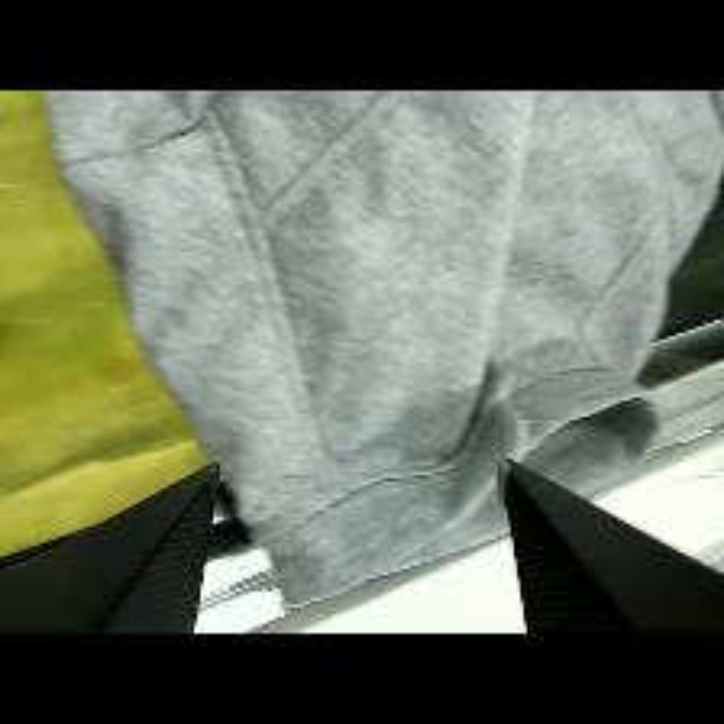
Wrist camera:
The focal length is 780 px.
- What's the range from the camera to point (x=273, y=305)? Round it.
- 0.28 m.
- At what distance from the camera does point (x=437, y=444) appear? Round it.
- 0.34 m.
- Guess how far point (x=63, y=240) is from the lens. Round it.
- 0.26 m.
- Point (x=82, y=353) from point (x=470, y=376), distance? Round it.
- 0.15 m.
